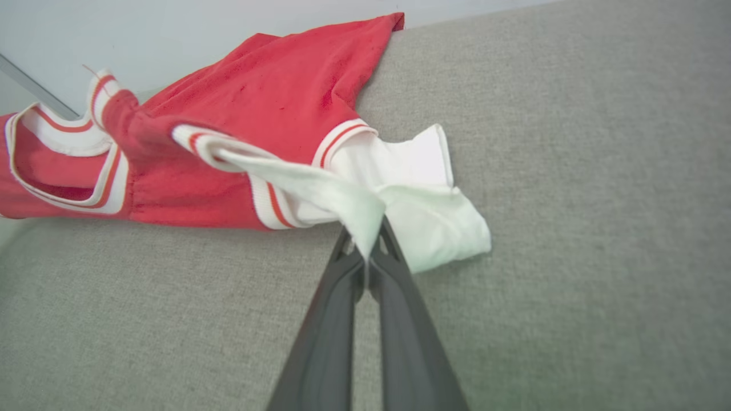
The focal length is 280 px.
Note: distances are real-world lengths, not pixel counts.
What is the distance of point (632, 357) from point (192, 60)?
733mm

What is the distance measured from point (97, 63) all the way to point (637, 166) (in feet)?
3.060

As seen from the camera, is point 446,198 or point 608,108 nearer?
point 446,198

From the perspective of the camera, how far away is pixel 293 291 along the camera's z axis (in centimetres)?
14.3

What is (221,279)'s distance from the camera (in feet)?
0.521

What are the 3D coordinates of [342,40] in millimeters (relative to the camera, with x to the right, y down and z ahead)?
(-23, -171, 292)

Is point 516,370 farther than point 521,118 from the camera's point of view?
No

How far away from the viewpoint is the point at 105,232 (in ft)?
0.700

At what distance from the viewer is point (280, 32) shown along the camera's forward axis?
0.473m

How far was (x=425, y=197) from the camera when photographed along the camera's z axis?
0.133 metres

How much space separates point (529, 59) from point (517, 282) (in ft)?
0.555

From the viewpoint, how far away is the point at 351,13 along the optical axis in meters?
0.439

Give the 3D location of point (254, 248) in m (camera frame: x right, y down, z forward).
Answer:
(-0.064, 0.028, 0.164)

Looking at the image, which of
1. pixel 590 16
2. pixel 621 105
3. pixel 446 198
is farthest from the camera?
pixel 590 16

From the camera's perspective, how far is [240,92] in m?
0.287

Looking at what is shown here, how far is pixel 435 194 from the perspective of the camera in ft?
0.443

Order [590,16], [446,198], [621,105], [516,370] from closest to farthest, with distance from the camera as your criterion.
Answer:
[516,370]
[446,198]
[621,105]
[590,16]

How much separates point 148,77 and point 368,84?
655mm

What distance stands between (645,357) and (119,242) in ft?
1.003

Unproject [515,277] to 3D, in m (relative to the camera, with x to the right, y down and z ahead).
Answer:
(0.066, 0.033, 0.120)

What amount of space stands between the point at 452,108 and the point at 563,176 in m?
0.081

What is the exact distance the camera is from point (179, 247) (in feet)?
0.596

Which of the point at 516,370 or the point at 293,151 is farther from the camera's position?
the point at 293,151
